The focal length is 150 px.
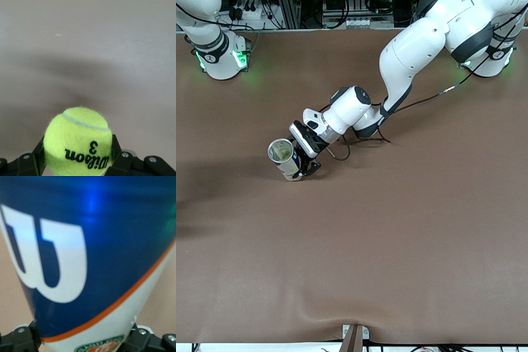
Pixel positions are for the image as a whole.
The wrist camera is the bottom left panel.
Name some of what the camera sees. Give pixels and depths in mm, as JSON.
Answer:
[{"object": "blue-and-white ball can", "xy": [94, 256], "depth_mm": 60}]

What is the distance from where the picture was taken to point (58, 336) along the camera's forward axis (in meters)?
0.08

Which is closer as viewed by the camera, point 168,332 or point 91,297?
point 91,297

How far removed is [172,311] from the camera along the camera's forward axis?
9.43 inches

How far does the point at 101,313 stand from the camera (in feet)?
0.23

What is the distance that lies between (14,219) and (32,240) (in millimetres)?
13

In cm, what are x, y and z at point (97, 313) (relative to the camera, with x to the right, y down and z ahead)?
(0.5, 2.5, 7.1)

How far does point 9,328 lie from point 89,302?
0.591 ft

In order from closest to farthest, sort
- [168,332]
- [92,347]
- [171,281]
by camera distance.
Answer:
[92,347] → [168,332] → [171,281]

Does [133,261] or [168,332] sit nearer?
[133,261]

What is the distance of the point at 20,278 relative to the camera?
8.6 centimetres

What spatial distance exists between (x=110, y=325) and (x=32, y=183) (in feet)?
0.25

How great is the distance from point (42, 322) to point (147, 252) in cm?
7.4

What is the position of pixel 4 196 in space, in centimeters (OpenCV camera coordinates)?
(-3.5, -2.9, 6.3)

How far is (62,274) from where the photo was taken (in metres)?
0.06

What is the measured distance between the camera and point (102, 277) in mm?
64

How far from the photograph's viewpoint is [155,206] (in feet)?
0.20

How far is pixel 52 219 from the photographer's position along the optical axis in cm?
5.9
